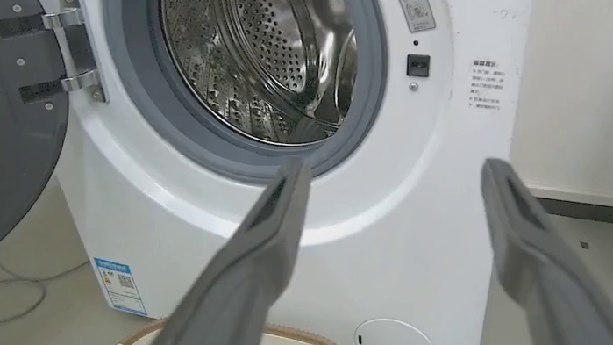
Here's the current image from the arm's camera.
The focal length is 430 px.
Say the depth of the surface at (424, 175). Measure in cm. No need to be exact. 45 centimetres
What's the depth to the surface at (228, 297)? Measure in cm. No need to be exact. 8 centimetres
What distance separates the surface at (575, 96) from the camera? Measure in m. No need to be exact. 0.78 metres
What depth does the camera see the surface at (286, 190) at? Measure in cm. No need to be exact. 10 centimetres
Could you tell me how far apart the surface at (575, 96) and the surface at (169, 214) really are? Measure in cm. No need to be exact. 76 centimetres
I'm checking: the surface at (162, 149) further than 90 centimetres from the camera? No
